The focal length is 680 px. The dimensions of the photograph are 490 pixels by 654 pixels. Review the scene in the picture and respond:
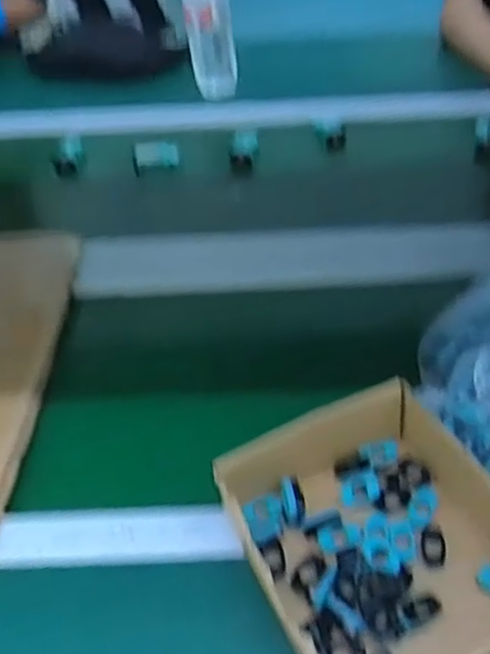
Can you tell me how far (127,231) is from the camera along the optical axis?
3.552 ft

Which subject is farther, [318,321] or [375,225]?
[375,225]

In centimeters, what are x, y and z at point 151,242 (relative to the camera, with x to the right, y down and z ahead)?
(-14.4, -13.1, 109.7)

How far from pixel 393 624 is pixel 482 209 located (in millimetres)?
673

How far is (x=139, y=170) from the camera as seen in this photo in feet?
3.365

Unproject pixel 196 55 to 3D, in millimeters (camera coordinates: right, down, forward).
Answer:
(-75, -441, 1143)

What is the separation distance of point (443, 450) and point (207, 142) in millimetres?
634

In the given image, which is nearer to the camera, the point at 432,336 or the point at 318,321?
the point at 432,336

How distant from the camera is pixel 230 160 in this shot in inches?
39.22

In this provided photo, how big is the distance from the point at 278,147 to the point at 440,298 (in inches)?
18.74

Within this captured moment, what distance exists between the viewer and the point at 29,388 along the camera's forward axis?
0.674m

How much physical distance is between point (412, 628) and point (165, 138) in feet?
2.499

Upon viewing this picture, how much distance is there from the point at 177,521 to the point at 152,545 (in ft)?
0.088

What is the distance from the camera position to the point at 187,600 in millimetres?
533

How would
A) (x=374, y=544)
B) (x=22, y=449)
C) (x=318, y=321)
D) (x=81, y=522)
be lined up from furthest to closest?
(x=318, y=321) → (x=22, y=449) → (x=81, y=522) → (x=374, y=544)

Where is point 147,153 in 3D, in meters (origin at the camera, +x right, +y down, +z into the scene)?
(-0.137, -0.249, 1.014)

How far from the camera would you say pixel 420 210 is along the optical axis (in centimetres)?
99.5

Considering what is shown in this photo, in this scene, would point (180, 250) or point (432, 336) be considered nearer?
point (432, 336)

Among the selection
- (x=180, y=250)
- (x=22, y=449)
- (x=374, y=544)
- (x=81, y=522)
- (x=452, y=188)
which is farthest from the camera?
(x=180, y=250)

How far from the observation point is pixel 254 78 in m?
2.447

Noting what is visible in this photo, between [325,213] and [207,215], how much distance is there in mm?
180

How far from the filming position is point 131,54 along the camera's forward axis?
1229mm

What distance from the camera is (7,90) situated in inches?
51.86
